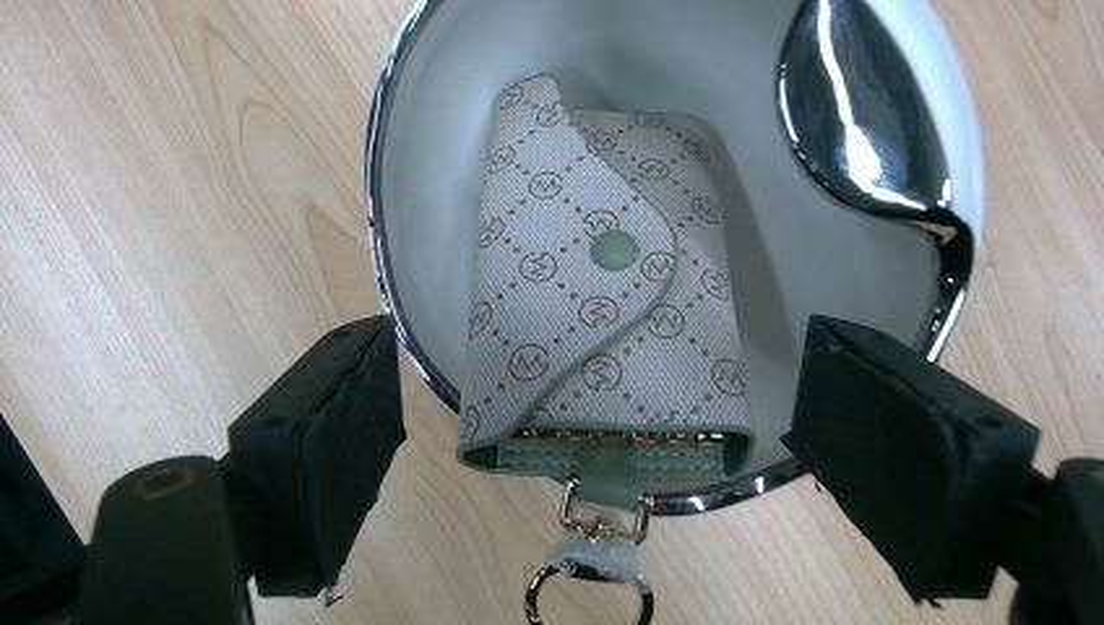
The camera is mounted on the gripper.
<question>100 mm wide hole, the beige patterned key pouch pass or not</question>
<answer>yes</answer>
<question>distance from camera to the beige patterned key pouch (mm)?</question>
<answer>117 mm</answer>
